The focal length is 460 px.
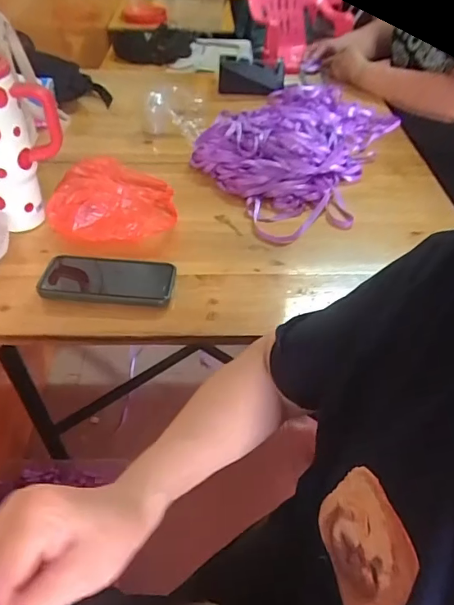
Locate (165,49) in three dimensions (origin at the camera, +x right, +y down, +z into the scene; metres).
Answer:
(-0.229, -0.934, 1.687)

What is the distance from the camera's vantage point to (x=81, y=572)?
0.271 meters

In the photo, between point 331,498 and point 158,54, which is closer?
point 331,498

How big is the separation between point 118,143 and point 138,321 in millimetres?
442

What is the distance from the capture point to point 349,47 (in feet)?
3.683

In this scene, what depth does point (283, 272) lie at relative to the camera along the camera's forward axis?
61.4cm

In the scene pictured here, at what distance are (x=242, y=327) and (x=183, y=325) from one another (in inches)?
2.77

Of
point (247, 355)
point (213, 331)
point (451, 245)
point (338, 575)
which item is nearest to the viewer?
point (451, 245)

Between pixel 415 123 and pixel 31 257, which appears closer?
pixel 31 257

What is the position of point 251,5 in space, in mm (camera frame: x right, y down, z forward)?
(119, -1457, 2240)

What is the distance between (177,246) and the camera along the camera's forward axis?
64.4cm

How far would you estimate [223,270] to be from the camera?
614 millimetres

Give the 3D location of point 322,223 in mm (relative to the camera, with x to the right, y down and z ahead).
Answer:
(146, -121, 699)

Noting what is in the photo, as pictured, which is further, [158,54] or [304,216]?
[158,54]

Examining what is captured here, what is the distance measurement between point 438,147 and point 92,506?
3.564ft

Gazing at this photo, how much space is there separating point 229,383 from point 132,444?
0.929 m

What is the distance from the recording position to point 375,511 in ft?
1.020

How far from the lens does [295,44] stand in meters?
2.586

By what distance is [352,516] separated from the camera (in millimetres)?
329

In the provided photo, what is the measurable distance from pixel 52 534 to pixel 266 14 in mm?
2651

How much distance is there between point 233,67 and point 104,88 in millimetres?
284

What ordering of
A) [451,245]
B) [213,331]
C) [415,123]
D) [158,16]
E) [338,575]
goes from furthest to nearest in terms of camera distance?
[158,16] > [415,123] > [213,331] > [338,575] > [451,245]

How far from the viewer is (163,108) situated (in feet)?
2.726
